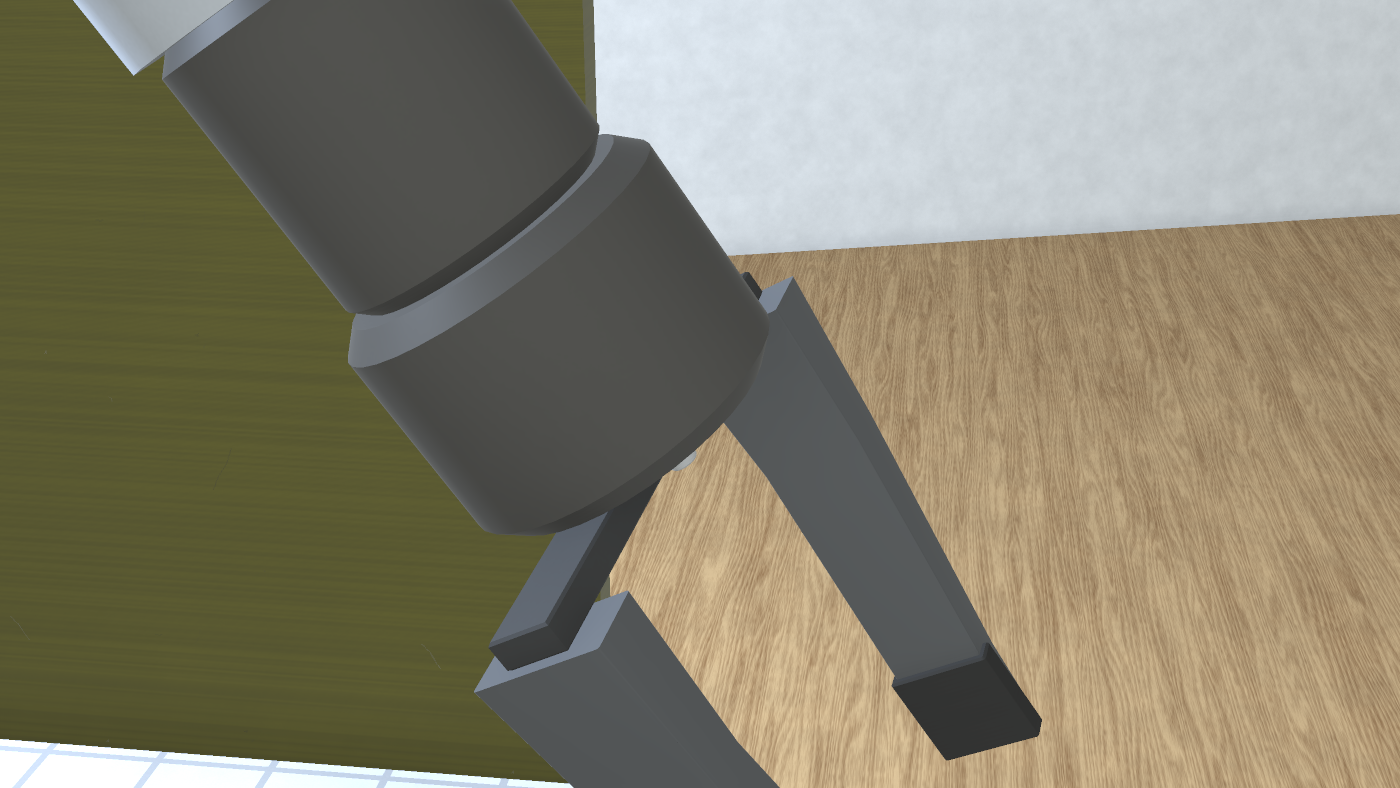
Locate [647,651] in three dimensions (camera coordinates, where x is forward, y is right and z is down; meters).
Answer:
(0.261, -0.008, 0.040)

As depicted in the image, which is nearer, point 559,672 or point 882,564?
point 559,672

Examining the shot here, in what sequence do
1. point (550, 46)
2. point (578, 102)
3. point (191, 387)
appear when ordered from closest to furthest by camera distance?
1. point (578, 102)
2. point (550, 46)
3. point (191, 387)

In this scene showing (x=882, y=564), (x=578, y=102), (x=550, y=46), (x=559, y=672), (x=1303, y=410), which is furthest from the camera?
(x=1303, y=410)

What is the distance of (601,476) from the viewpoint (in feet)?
0.884

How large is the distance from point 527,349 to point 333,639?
495 millimetres

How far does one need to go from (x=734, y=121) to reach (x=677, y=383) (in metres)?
3.362

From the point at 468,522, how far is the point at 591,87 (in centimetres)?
18.7

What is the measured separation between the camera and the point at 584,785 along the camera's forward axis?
0.273 metres

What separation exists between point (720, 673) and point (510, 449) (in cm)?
185.1

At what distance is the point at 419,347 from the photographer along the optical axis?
0.864 ft

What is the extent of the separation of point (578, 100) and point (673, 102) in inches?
130.36

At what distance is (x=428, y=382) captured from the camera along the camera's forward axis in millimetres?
267

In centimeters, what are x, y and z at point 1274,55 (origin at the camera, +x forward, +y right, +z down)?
(376.0, 128.0, -75.4)

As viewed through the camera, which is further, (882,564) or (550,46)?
(550,46)

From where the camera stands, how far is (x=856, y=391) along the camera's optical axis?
1.140ft

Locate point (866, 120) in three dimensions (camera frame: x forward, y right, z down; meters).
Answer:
(3.636, 0.359, -0.589)

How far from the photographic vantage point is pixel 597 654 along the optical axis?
25.2 cm

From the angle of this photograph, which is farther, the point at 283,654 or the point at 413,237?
the point at 283,654

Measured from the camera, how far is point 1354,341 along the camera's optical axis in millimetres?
3172

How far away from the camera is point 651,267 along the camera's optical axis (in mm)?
268

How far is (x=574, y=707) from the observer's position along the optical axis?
261 mm

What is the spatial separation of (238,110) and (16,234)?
46.6 cm
